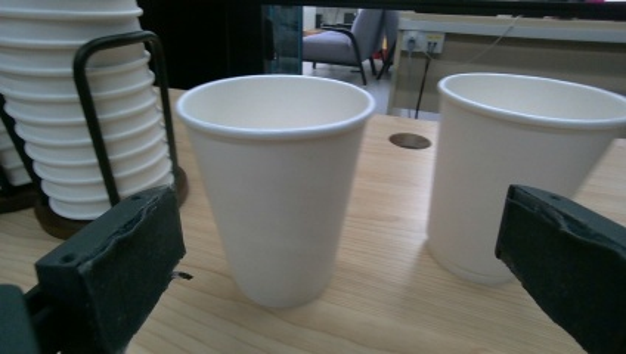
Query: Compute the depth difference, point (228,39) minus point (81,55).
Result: 48.2 in behind.
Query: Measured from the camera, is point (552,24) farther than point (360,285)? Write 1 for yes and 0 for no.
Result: 1
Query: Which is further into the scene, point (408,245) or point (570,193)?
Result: Point (408,245) is the farther one.
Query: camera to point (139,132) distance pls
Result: 8.3 in or so.
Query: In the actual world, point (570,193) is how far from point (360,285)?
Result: That's roughly 4.7 in.
